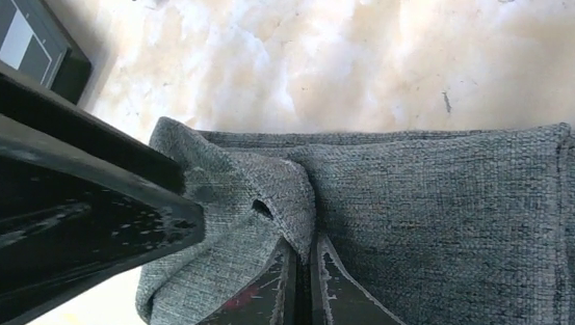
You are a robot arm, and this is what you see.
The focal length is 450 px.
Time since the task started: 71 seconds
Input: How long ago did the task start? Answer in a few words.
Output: 71 seconds ago
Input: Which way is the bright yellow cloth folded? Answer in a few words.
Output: The cloth is dark grey, not yellow.
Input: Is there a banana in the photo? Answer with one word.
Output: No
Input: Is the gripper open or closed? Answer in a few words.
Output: Closed, pinching some fabric
Input: Which is at less depth: the napkin at (461, 222) or point (138, 59)?
Output: The napkin at (461, 222).
